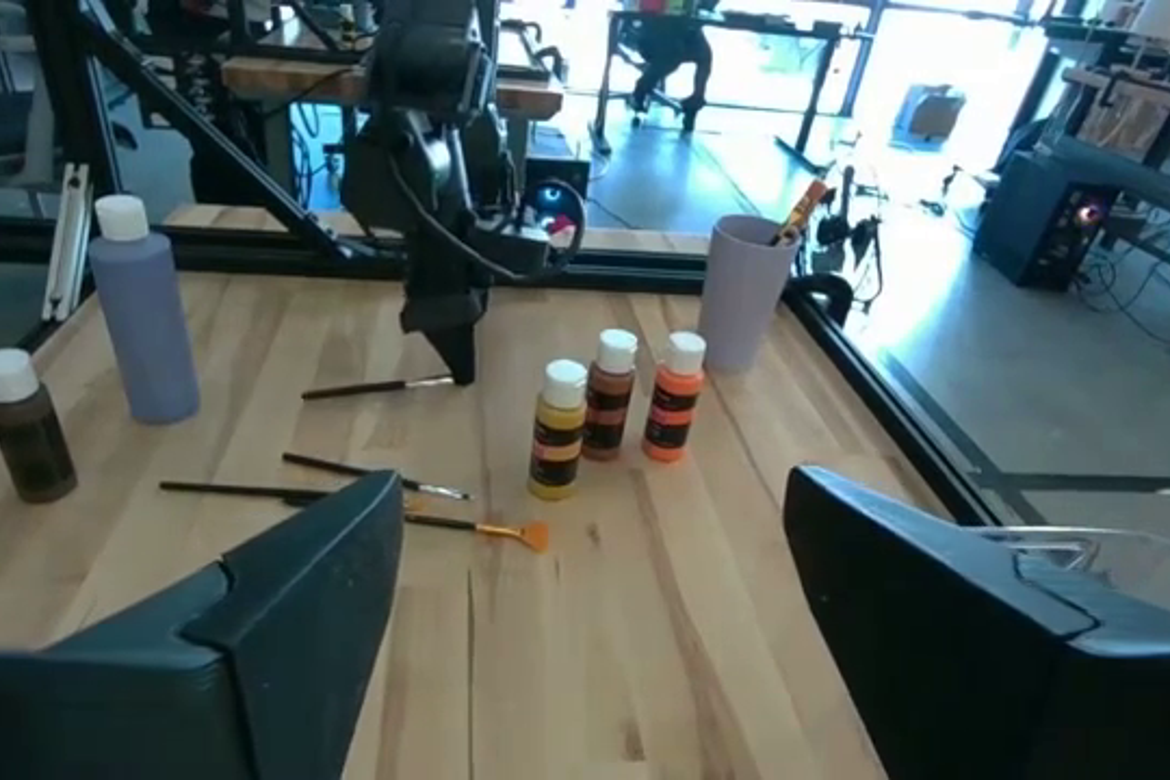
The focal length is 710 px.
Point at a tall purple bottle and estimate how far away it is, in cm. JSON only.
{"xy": [131, 252], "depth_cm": 45.4}
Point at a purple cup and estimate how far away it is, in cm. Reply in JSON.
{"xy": [748, 263], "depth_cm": 60.6}
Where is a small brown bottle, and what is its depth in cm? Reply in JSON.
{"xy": [20, 412], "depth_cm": 41.3}
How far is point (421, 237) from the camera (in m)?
0.48
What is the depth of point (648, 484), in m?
0.52
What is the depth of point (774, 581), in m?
0.45
